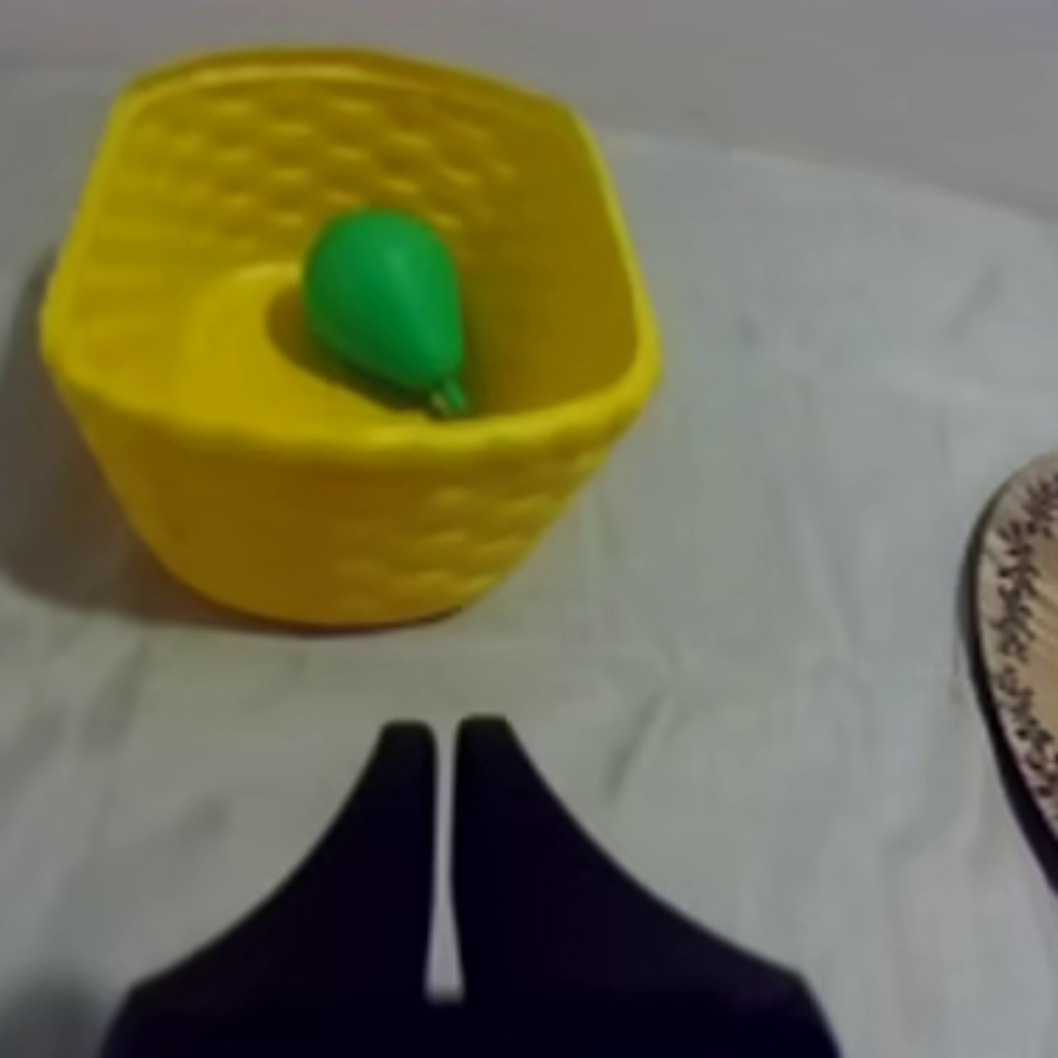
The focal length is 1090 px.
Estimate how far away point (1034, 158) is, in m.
0.623
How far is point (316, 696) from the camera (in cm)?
36.4
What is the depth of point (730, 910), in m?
0.327
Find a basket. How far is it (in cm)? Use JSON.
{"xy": [344, 521], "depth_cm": 31.7}
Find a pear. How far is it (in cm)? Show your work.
Position in the image: (386, 305)
Edge pixels: (373, 209), (391, 402)
Span in the image = √((391 - 373)² + (402 - 209)²) = 194 px
Actual span ≈ 8.3 cm
Distance = focal length × actual span / span in the image = 1090 × 8.3 / 194 = 46.6 cm
